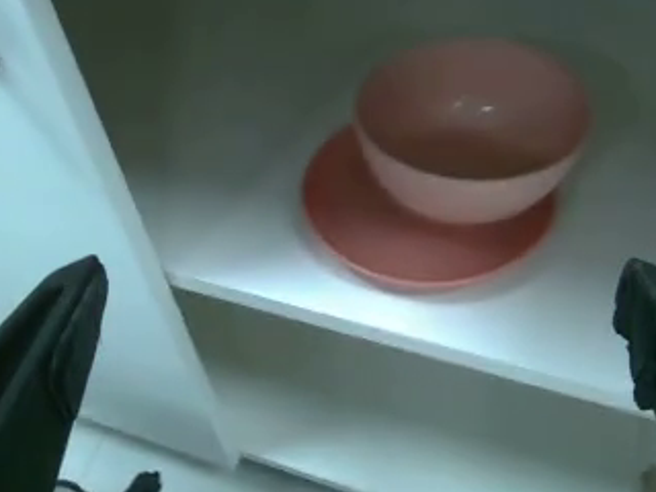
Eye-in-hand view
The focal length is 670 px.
Check: the spot at pixel 33,179 nearer than 89 centimeters to camera? yes
Please tell me the depth of the spot at pixel 579,107 as seen from the camera. Give it in cm. Number only. 38.5
Tell me the distance from the viewpoint to the spot at pixel 283,259. Give it in cm. Number only. 42.5
How much distance separates the camera from the spot at pixel 101,48, in cm? Number only. 57.0
Does the spot at pixel 400,363 appear closer to the camera than the spot at pixel 601,216 in this picture? no
Calculate the distance from the spot at pixel 400,363 to the spot at pixel 283,259. Give it in cm. Number only. 28.5
From this vantage point, how far off is the spot at pixel 562,187, in cm? Number only. 43.6
How far apart are the spot at pixel 101,48 and the spot at pixel 579,107 in real space, point to point, in cm? Number only. 39.1
